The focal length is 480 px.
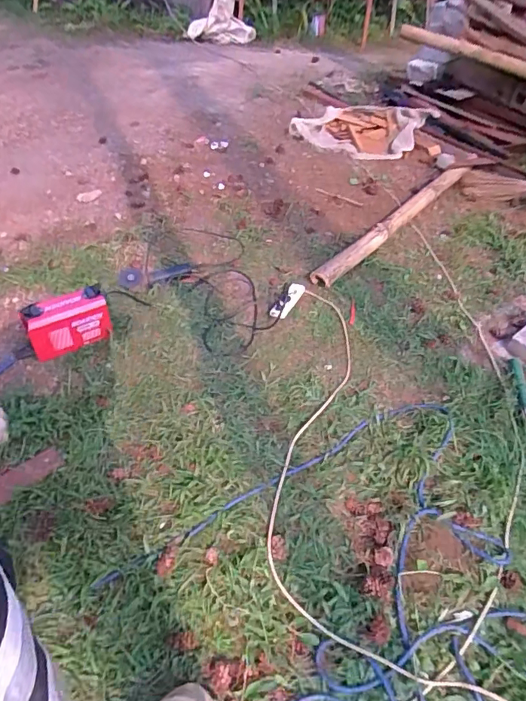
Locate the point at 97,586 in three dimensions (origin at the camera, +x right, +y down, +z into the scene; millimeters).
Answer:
(-400, 572, 1158)

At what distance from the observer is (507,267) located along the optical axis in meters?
2.132

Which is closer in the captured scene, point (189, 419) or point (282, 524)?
point (282, 524)

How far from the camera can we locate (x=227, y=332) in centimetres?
176.1

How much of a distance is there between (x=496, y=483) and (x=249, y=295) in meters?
1.088

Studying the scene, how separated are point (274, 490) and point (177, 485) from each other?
26.9 centimetres

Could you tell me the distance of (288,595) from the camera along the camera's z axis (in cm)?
116.9

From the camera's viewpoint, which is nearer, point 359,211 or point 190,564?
point 190,564

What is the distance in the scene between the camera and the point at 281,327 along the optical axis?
5.874ft

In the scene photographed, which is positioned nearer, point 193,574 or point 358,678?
point 358,678

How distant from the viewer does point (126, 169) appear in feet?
8.570

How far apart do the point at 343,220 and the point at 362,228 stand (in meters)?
0.111

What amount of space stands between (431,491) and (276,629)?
56.4cm

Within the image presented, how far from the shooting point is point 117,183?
2525mm

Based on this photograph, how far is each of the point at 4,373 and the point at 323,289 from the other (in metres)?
1.208

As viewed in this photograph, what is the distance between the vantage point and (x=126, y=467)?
1.367 metres

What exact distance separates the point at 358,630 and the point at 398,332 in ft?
3.396

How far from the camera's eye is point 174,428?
144.4cm

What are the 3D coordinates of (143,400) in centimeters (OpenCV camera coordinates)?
(-38.0, 15.9, 152.3)

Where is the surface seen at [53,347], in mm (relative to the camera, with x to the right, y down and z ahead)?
(-729, -12, 1669)

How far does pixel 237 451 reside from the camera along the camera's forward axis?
140.5 centimetres

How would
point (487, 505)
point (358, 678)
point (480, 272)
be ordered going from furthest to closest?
point (480, 272), point (487, 505), point (358, 678)

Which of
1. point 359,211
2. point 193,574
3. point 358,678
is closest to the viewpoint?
point 358,678
